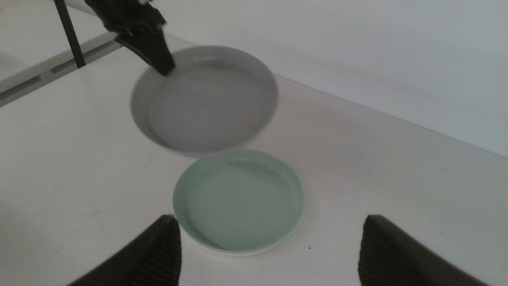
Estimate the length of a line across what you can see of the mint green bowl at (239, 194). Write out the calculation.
True size ~ 18.4 cm
Edges: (173, 202), (303, 202)
Size in the image = 303 - 173 = 130 px
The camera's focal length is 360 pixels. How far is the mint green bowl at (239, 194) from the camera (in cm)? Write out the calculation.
Distance = focal length * true size / size in the image = 360 * 18.4 / 130 = 51.0 cm
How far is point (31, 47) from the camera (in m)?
0.853
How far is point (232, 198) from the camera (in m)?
0.526
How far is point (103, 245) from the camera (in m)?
0.472
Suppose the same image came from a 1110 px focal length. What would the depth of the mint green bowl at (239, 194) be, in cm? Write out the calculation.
Distance = focal length * true size / size in the image = 1110 * 18.4 / 130 = 157.1 cm
